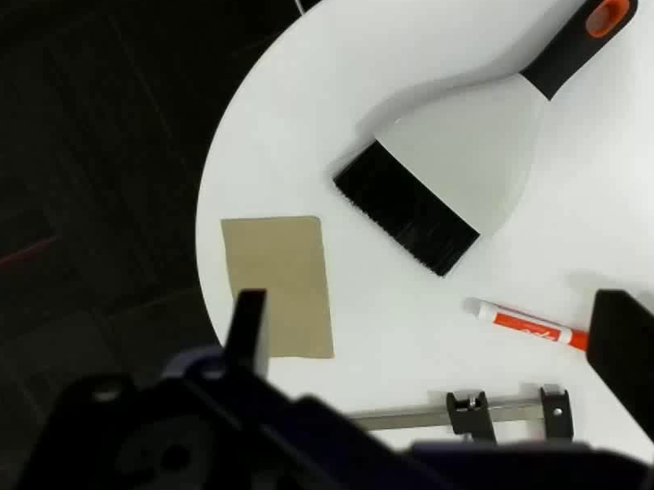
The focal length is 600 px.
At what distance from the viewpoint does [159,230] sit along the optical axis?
134.8 centimetres

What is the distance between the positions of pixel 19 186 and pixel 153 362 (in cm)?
52.2

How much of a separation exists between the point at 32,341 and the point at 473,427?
4.153 feet

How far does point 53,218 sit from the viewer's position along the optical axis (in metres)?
1.376

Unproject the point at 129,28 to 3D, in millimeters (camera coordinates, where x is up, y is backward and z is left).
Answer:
(439, -1197, 398)

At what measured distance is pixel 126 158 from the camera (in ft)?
4.248

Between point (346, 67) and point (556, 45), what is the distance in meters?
0.174

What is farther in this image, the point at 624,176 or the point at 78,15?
the point at 78,15

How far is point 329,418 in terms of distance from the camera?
0.306 ft

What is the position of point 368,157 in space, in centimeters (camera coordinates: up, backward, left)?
(8.0, -54.2, -3.8)

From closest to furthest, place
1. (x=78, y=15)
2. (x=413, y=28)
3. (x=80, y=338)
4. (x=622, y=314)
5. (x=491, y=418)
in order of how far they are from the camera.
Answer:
(x=622, y=314)
(x=413, y=28)
(x=491, y=418)
(x=78, y=15)
(x=80, y=338)

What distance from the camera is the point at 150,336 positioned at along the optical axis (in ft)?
4.772

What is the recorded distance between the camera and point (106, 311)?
1.448 m

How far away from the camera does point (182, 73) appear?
1.212 metres

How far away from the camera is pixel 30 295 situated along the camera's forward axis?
1.464 meters

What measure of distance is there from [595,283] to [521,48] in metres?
0.238

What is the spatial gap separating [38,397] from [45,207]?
0.551m

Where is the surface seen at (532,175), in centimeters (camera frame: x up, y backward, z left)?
(6.5, -55.6, -19.0)

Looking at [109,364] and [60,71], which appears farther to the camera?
[109,364]

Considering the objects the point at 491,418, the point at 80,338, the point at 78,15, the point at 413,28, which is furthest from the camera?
the point at 80,338

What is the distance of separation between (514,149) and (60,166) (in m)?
1.109

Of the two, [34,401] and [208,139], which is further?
[34,401]

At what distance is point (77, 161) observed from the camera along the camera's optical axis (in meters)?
1.315
